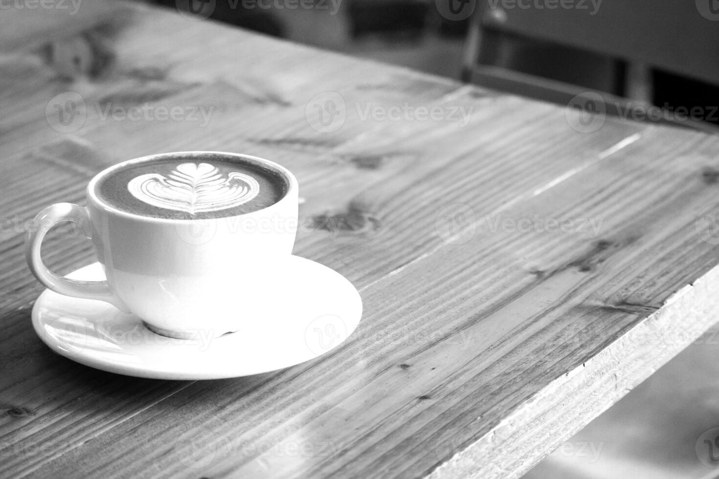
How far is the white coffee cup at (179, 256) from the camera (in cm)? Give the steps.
Opposite edges: (27, 242), (295, 240)
Physical size ≈ 12.0 cm
Apparent size = √((295 − 27)² + (242 − 240)²) = 268 px
Focal length ≈ 1700 px
Depth = focal length × physical size ÷ apparent size = 1700 × 12.0 ÷ 268 = 76.1 cm
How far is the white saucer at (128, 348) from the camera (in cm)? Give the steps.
Opposite edges: (45, 344), (362, 301)
Physical size ≈ 14.6 cm
Apparent size = √((362 − 45)² + (344 − 301)²) = 320 px
Depth = focal length × physical size ÷ apparent size = 1700 × 14.6 ÷ 320 = 77.6 cm
